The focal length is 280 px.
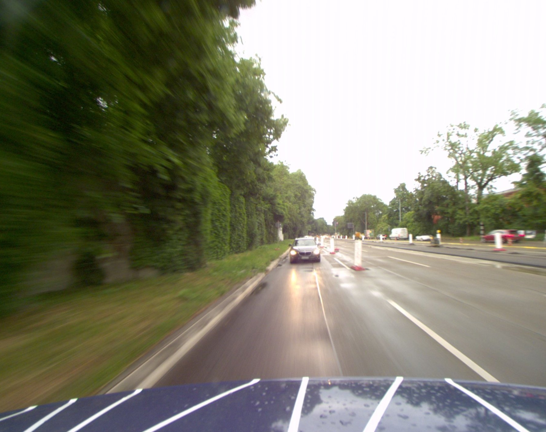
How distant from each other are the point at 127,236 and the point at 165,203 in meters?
1.60

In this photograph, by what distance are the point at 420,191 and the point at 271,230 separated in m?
28.6

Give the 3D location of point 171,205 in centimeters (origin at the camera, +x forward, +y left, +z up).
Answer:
(998, 336, 30)

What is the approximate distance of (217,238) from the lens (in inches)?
620

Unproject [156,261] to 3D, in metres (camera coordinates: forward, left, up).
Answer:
(10.39, 4.07, -1.67)

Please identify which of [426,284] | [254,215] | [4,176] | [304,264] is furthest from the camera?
[254,215]

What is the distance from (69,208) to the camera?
5423 mm

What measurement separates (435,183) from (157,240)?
146 feet

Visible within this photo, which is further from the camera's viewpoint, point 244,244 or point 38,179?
point 244,244

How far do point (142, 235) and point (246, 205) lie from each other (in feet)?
50.7

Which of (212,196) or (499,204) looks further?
(499,204)

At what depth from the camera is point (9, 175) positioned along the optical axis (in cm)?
334

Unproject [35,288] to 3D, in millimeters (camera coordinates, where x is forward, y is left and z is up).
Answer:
(3876, 2984, -946)

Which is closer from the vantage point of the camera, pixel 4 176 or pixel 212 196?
pixel 4 176

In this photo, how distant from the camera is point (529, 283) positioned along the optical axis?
7505mm

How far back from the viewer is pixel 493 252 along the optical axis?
1765 centimetres

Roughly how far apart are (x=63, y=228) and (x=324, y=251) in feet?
84.0

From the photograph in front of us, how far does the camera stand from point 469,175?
36.9 m

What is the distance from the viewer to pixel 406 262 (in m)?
14.9

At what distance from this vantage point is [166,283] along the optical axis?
9149 mm

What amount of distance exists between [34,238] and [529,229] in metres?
43.0

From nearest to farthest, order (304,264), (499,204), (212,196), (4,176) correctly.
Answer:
(4,176) < (212,196) < (304,264) < (499,204)

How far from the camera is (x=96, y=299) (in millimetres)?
7435
